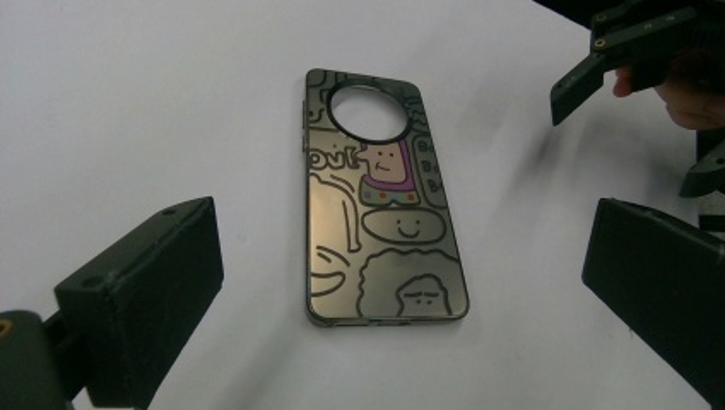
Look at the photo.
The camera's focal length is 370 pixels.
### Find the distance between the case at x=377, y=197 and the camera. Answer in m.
around 0.198m

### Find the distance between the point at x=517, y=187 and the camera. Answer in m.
around 0.244m

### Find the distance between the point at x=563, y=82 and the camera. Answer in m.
around 0.215m

